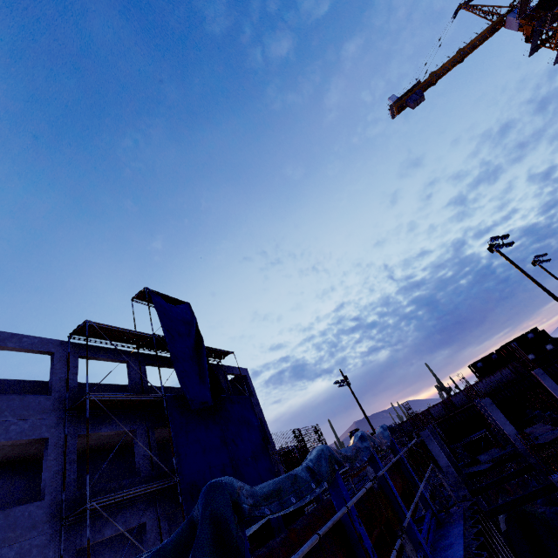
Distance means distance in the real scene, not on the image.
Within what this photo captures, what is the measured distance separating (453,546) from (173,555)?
466 centimetres

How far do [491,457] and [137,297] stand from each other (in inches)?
1265

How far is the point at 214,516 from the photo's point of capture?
173 centimetres

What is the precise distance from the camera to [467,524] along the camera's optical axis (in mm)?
4867

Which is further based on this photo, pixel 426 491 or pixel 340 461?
pixel 426 491

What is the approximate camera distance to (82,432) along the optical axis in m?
12.6

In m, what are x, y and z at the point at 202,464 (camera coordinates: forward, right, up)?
(14.52, -3.97, -9.64)

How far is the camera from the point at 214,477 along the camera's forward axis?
576 inches

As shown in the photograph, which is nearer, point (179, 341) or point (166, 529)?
point (166, 529)

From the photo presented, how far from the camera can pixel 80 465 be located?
15227 mm

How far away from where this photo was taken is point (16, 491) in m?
12.7

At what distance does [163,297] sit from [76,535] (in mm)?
13716

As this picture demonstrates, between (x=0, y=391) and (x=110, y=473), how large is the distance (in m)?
7.37

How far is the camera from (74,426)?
12.5 meters

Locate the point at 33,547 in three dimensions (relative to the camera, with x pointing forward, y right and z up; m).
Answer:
(9.38, -8.25, -9.02)

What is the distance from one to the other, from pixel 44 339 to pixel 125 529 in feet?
30.6

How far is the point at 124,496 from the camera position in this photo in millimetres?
11414

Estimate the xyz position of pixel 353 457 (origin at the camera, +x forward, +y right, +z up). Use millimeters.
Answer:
(3838, 1025, -2453)

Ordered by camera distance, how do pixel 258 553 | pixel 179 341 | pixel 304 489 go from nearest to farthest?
1. pixel 304 489
2. pixel 258 553
3. pixel 179 341

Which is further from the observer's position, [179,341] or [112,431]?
[179,341]

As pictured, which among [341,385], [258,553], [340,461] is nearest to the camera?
[340,461]

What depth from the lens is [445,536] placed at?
184 inches

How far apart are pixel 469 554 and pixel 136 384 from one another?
16.7 meters
